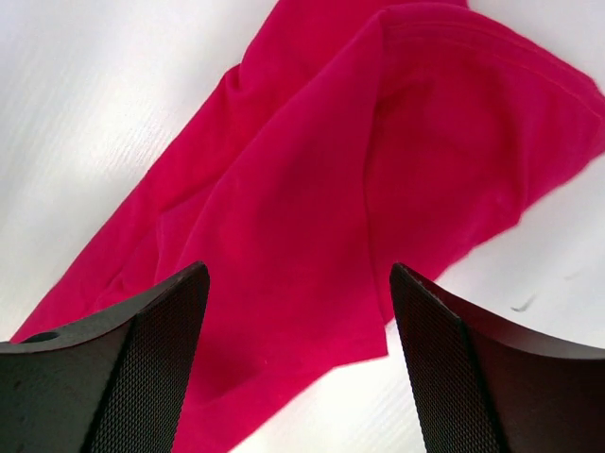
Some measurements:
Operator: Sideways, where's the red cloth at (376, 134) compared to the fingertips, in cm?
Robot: Best guess: 4.1 cm to the right.
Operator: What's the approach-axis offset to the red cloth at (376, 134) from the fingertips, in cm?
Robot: Close to 7.9 cm.
